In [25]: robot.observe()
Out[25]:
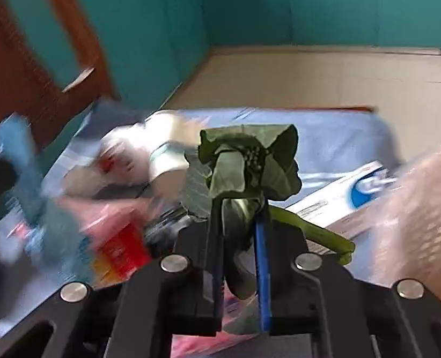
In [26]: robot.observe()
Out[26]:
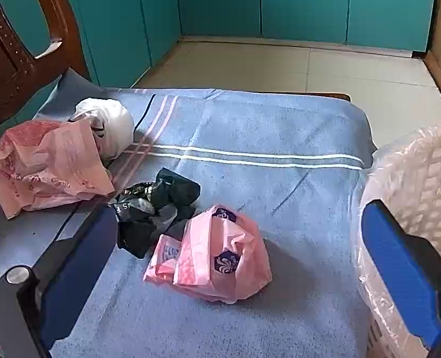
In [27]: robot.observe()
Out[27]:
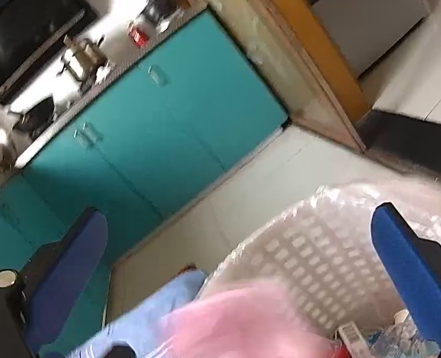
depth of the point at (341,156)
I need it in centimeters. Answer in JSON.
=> {"value_cm": 122.9}
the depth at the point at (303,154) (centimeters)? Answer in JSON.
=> {"value_cm": 142.3}
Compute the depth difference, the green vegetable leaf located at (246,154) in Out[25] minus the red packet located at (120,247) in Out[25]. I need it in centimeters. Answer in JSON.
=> {"value_cm": -15.5}
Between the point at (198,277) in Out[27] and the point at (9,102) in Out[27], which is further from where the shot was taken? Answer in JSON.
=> {"value": "point at (9,102) in Out[27]"}
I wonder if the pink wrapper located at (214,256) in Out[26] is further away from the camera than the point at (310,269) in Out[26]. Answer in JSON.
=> {"value": false}
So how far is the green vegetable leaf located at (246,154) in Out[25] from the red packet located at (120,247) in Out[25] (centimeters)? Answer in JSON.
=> {"value_cm": 19.7}
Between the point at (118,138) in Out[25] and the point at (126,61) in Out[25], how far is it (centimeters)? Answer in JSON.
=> {"value_cm": 78.3}
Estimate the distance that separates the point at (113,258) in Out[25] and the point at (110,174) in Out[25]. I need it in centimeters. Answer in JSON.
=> {"value_cm": 12.1}
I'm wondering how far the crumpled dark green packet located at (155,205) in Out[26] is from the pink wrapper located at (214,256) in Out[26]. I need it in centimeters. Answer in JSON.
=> {"value_cm": 7.7}
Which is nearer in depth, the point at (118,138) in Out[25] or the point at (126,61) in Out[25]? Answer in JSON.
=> {"value": "point at (118,138) in Out[25]"}
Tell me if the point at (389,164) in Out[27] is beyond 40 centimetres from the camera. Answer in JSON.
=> {"value": true}
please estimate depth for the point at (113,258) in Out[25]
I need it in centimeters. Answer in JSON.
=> {"value_cm": 27.5}
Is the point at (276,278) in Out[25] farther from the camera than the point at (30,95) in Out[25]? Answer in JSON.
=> {"value": false}
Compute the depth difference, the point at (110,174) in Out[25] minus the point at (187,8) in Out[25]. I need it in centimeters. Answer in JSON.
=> {"value_cm": -99.2}
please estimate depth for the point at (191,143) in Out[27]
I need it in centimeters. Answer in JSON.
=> {"value_cm": 162.4}
